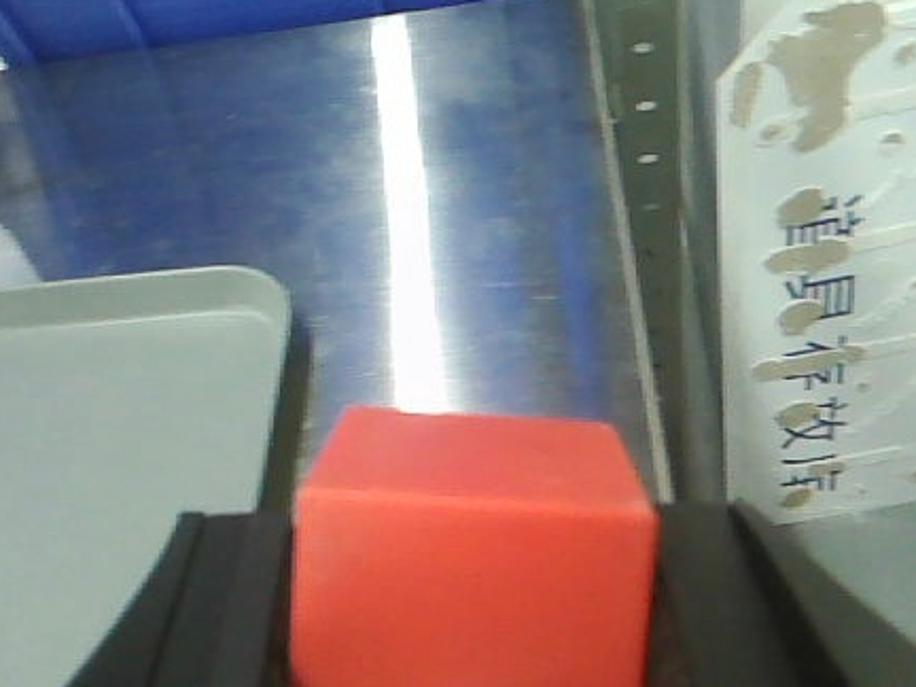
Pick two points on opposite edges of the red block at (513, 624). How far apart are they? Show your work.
Real size ≈ 3.2 cm
Edges: (294, 609), (645, 634)
Size in the image = √((645 − 294)² + (634 − 609)²) = 352 px
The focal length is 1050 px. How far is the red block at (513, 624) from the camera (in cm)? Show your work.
Distance = focal length × real size ÷ size in the image = 1050 × 3.2 ÷ 352 = 9.5 cm
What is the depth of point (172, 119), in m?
0.520
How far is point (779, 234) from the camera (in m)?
0.890
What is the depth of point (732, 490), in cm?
113.7
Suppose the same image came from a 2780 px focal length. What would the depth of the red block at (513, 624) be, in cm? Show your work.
Distance = focal length × real size ÷ size in the image = 2780 × 3.2 ÷ 352 = 25.3 cm
